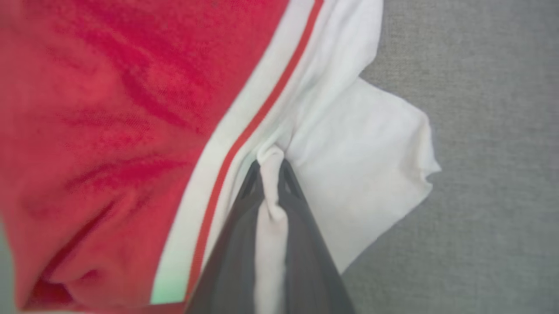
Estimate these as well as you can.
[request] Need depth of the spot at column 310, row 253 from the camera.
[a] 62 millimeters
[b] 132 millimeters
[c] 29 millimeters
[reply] a
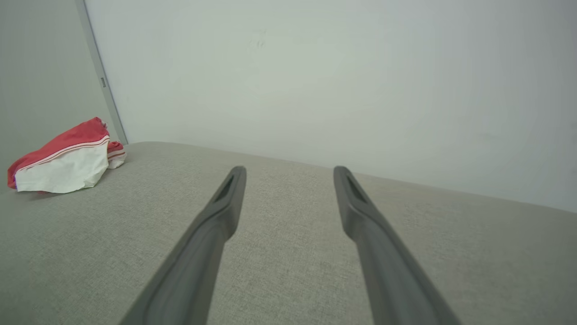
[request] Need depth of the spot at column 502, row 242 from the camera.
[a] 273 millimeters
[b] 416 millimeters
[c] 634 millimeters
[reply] a
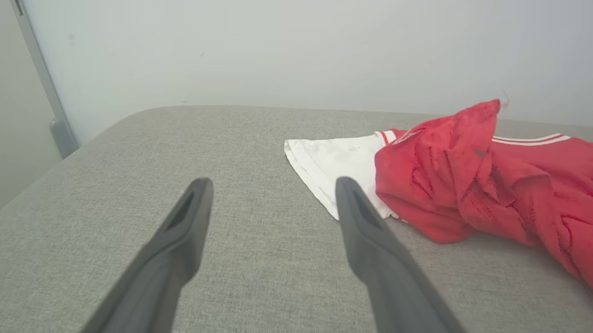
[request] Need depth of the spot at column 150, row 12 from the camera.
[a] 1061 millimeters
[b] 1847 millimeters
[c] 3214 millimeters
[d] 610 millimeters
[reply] d
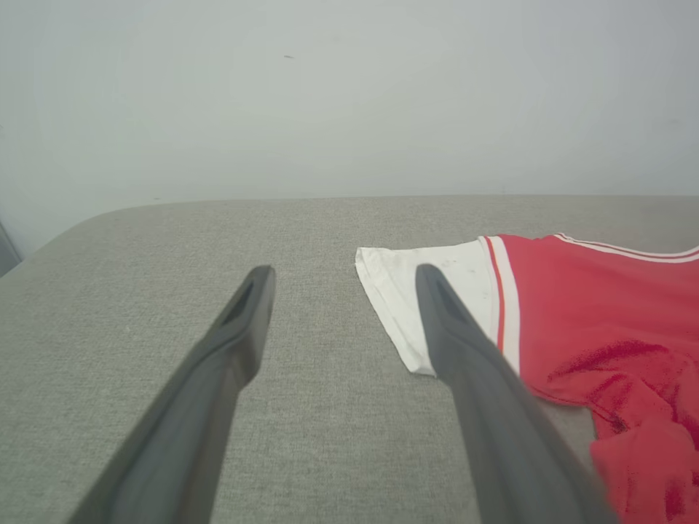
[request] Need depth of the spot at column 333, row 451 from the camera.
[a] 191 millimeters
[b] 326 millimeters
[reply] a
